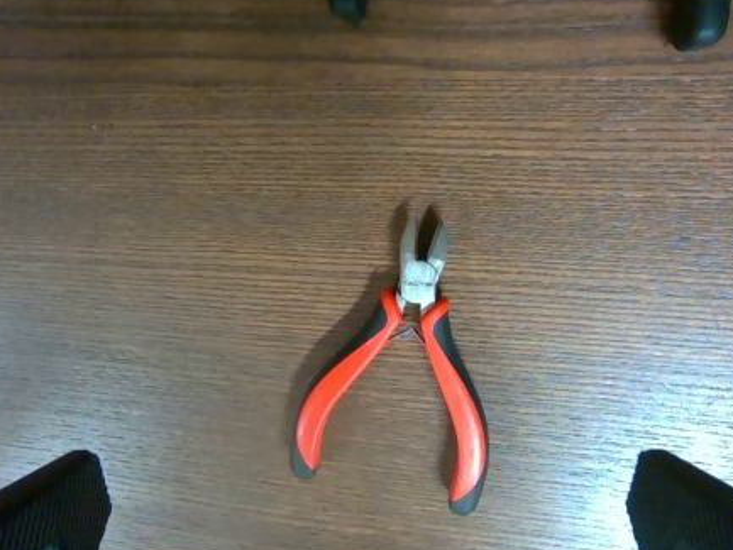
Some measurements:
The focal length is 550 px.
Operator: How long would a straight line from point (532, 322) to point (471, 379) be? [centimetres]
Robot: ~3.0 centimetres
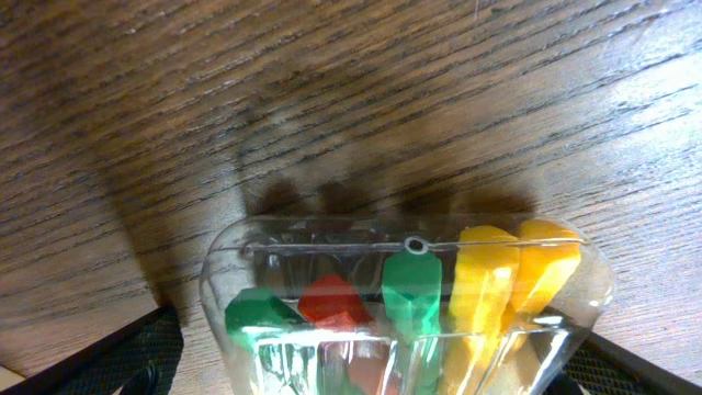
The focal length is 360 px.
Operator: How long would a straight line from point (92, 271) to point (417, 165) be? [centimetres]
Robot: ~8.0 centimetres
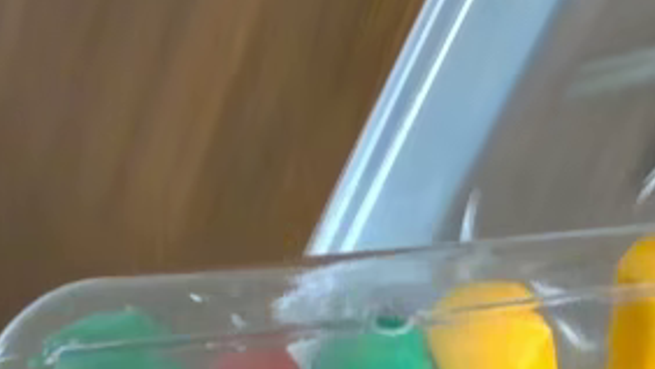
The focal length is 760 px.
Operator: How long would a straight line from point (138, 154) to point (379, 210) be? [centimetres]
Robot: ~12.3 centimetres
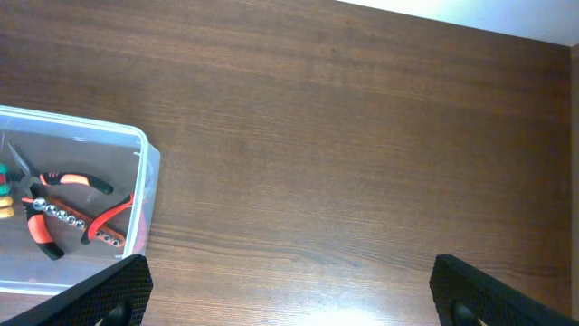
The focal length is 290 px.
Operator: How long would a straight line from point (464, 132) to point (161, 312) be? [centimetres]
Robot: ~54.7 centimetres
